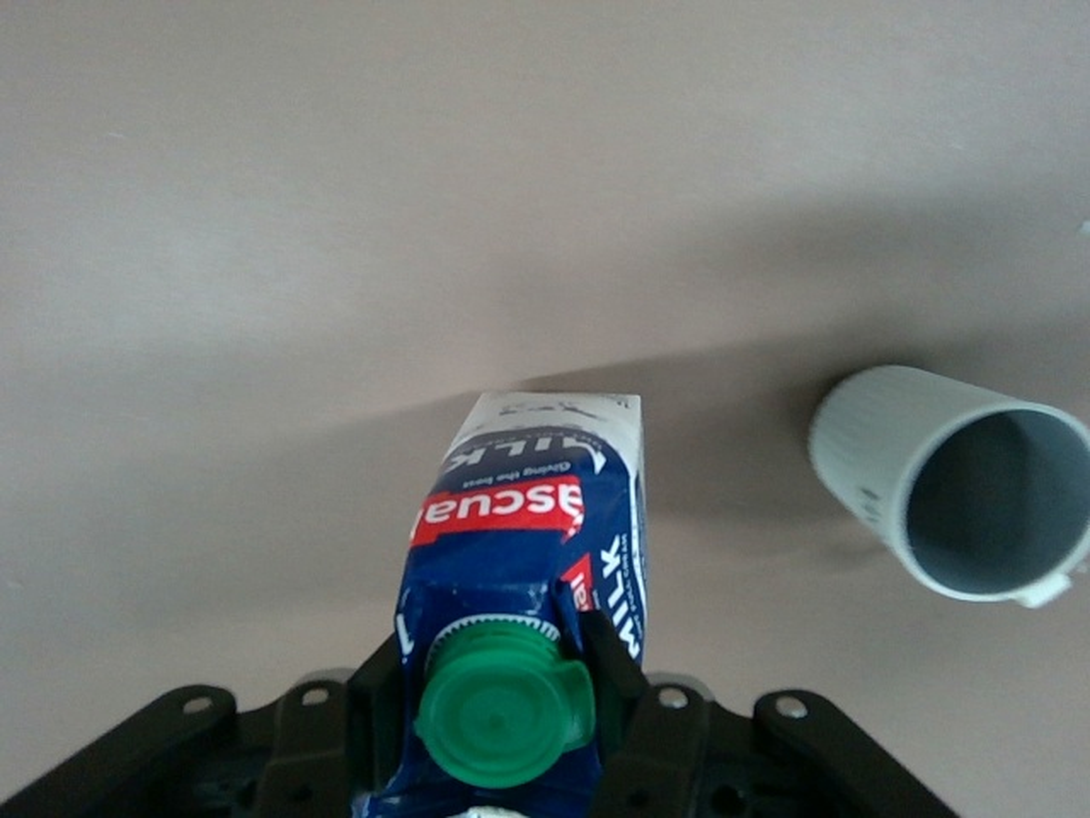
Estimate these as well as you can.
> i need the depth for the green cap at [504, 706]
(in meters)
Depth: 0.128 meters.
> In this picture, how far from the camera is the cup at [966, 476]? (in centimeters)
I'd say 32.7 centimeters.
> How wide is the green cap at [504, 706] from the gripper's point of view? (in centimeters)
My estimate is 3.1 centimeters.
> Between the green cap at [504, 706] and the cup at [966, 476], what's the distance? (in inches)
11.6 inches or so.
